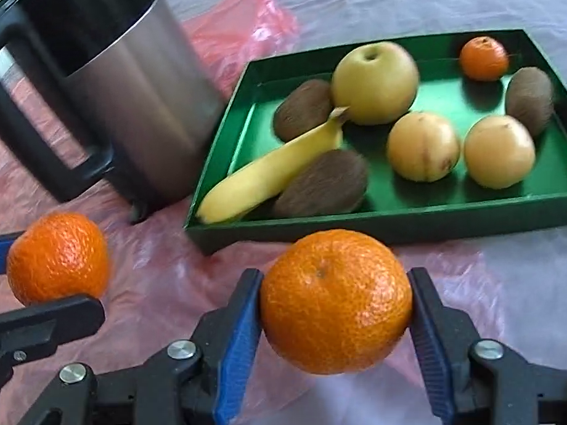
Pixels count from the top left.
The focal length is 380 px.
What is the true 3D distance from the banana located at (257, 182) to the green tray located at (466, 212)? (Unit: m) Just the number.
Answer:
0.140
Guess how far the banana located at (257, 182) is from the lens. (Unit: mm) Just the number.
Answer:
261
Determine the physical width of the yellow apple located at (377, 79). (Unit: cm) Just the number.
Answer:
7.0
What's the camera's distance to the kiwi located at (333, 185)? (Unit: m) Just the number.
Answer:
0.244
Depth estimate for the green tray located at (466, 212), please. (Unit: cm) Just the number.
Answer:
21.3
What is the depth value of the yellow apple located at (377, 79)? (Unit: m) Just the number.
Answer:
0.284
